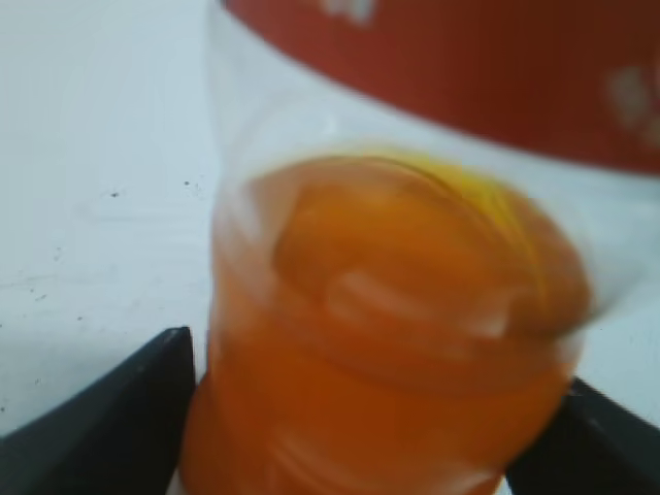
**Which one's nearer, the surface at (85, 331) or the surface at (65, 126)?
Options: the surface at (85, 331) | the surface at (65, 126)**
the surface at (85, 331)

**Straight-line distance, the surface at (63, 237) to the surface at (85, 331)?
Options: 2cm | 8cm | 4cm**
4cm

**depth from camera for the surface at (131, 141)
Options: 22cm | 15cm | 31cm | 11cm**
22cm

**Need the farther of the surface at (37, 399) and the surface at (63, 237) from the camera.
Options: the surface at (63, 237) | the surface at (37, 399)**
the surface at (63, 237)

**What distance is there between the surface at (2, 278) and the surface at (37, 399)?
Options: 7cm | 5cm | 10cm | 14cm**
5cm

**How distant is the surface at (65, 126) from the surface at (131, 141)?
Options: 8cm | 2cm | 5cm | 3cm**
3cm

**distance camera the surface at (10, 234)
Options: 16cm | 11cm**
16cm

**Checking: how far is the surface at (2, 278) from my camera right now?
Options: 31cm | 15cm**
15cm

